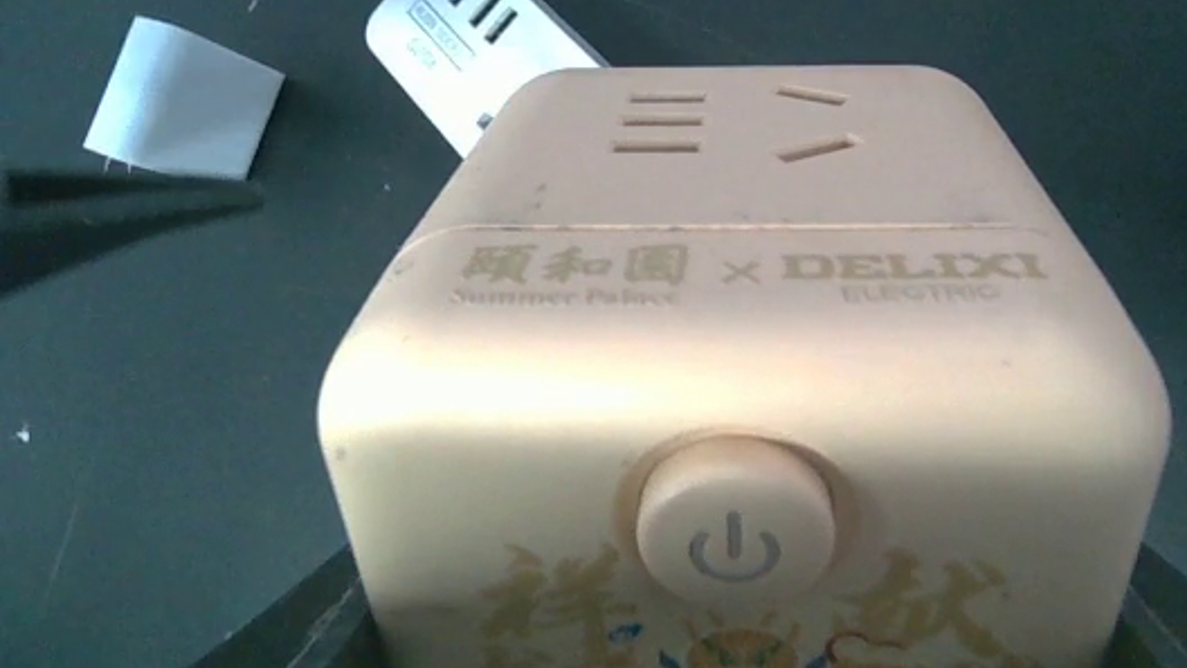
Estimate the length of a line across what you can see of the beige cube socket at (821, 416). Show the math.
Physical size ~ 5.5 cm
Endpoints: (318, 416), (1170, 416)
Apparent size = 1170 - 318 = 852 px
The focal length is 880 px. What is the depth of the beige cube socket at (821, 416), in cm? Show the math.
Depth = focal length * physical size / apparent size = 880 * 5.5 / 852 = 5.7 cm
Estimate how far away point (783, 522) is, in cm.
5.5
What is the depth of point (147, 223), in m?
0.224
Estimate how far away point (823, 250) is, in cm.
6.3
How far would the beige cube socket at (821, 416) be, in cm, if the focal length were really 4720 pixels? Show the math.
Depth = focal length * physical size / apparent size = 4720 * 5.5 / 852 = 30.5 cm
